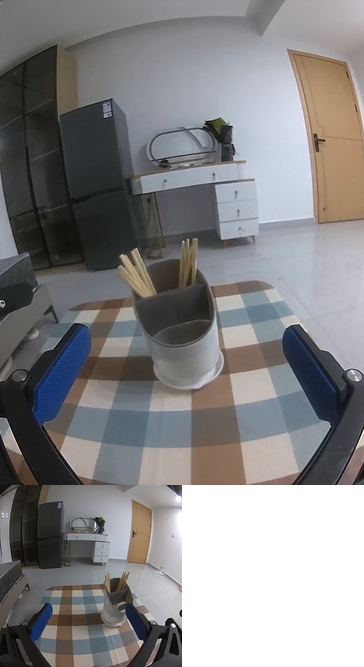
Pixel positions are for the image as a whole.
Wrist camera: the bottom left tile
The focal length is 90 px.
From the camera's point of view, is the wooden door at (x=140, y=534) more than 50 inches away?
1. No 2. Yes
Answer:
2
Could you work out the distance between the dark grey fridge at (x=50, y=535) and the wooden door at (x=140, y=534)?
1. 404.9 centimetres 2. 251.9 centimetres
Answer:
2
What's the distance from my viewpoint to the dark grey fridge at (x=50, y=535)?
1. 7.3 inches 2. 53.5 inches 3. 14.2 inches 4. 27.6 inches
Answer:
2
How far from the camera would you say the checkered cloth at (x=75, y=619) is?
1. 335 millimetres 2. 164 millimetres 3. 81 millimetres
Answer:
1
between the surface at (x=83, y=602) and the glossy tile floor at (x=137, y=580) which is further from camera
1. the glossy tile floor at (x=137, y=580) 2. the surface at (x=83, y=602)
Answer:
1
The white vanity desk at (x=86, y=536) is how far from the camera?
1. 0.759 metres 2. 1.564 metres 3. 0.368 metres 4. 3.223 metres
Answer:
2
